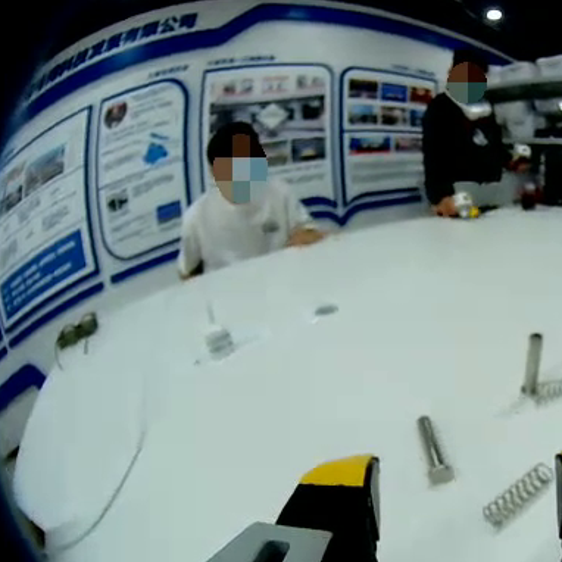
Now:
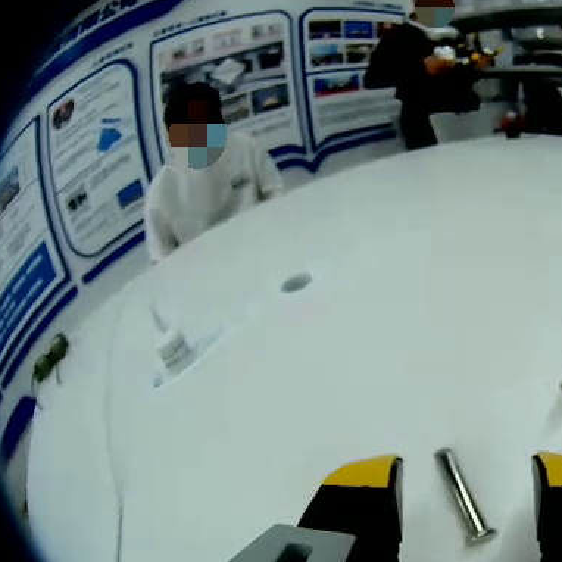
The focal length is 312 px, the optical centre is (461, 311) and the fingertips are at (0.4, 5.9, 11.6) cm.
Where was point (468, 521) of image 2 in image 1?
[431, 460]
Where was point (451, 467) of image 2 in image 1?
[426, 427]
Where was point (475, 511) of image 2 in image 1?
[437, 454]
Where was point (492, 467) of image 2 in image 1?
[453, 434]
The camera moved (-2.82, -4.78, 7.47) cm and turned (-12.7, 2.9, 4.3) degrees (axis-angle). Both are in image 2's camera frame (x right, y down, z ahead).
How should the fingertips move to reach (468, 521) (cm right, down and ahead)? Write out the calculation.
Same point in image 1: (431, 460)
Lens distortion: too large to triangulate
Depth ≈ 13.3 cm
Right of the camera ≈ 0.4 cm
Down from the camera ≈ 10.7 cm
Offset = (right, down, depth) - fingertips = (0.4, 10.7, 13.3) - (0.4, 5.9, 11.6) = (0.0, 4.8, 1.7) cm
Would closing now pinch that exact spot? no
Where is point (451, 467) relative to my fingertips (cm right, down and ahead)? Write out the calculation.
Same point in image 1: (426, 427)
Lens distortion: large, but it mostly cancels out here
Without the rotation = (426, 427) rotated by (12.7, -2.9, -4.3) degrees = (418, 356)
Disparity in y = 356 - 467 = -111 px
Pixels from centre = 356 - 311 = 45 px
Depth = (focal length × move down - pixels from centre × move ahead) / disparity = (312 × (-4.78) - 45 × 7.47) / (-111) = (-1491.36 - 336.15) / (-111) = -1827.51 / (-111) = 16.5 cm
Right of the camera ≈ -0.6 cm
Down from the camera ≈ 9.0 cm
Offset = (right, down, depth) - fingertips = (-0.6, 9.0, 16.5) - (0.4, 5.9, 11.6) = (-1.0, 3.1, 4.9) cm
Would closing now pinch that exact spot? no
